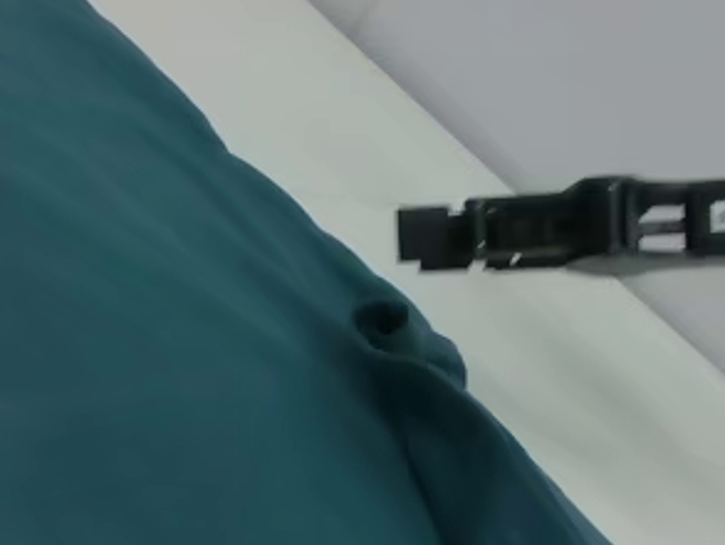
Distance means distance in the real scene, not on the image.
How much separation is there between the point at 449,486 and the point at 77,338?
5.80 inches

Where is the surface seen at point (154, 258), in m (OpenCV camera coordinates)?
(-0.076, -0.005, 0.549)

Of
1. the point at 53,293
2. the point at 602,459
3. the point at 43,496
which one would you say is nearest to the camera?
the point at 43,496

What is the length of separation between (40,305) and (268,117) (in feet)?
1.070

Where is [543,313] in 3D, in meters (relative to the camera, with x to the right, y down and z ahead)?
(0.094, 0.021, 0.786)

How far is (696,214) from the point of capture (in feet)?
1.640

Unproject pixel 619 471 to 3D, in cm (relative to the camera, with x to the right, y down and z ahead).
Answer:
(11.2, 8.7, 65.9)

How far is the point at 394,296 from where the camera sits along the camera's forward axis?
640 mm

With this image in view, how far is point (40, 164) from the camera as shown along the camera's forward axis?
55.8 centimetres

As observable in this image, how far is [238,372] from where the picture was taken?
0.514 metres

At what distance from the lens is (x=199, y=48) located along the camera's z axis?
2.656ft

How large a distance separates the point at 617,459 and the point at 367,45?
0.455m

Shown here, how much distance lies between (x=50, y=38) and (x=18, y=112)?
0.099 metres

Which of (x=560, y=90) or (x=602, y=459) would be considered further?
(x=560, y=90)

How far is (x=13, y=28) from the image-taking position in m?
0.657

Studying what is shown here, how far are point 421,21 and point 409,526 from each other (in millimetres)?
578

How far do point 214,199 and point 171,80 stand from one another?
104 millimetres

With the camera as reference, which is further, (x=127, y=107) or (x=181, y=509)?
(x=127, y=107)

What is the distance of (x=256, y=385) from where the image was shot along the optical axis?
1.683ft

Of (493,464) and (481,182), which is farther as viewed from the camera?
(481,182)

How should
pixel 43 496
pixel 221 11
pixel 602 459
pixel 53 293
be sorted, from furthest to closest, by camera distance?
pixel 221 11
pixel 602 459
pixel 53 293
pixel 43 496

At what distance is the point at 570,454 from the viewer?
641 mm

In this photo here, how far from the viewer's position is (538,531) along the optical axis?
20.95 inches
